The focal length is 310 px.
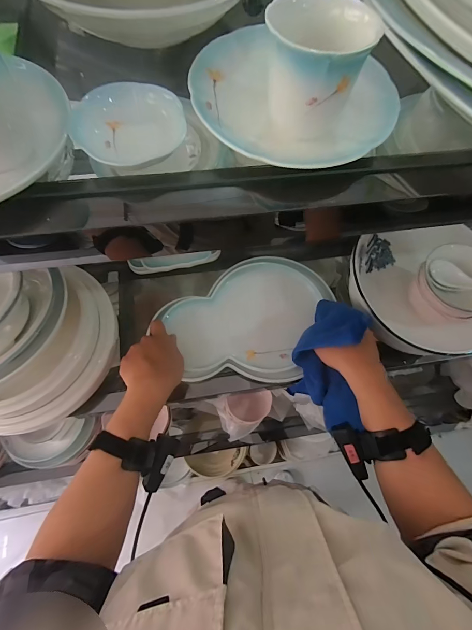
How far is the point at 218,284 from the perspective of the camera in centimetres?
58.5

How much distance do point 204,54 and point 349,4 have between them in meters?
0.133

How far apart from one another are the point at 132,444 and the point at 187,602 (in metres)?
0.192

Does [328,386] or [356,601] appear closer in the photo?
[356,601]

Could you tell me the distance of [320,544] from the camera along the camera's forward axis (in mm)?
281

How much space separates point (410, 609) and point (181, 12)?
545 millimetres

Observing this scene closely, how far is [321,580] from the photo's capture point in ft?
0.772

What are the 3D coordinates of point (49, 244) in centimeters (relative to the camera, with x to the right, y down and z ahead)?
(-97.8, -36.8, 164.9)

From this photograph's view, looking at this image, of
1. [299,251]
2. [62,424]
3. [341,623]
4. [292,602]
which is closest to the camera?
[341,623]

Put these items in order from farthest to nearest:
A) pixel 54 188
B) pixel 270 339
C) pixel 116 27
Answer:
pixel 270 339
pixel 116 27
pixel 54 188

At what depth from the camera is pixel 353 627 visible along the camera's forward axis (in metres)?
0.190

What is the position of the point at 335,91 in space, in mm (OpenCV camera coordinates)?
(74, -166, 234)

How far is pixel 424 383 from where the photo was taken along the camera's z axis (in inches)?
48.11

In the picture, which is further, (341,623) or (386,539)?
(386,539)

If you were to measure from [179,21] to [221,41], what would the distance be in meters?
0.070

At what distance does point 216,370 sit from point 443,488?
13.32 inches

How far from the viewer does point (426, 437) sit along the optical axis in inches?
15.49

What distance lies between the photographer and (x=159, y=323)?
0.540 metres

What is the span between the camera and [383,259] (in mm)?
574

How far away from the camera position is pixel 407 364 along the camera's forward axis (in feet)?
2.421

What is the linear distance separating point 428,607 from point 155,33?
548 millimetres

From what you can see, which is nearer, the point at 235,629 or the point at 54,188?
the point at 235,629

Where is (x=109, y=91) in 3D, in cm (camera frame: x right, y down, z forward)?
(-10.6, -18.7, 26.4)
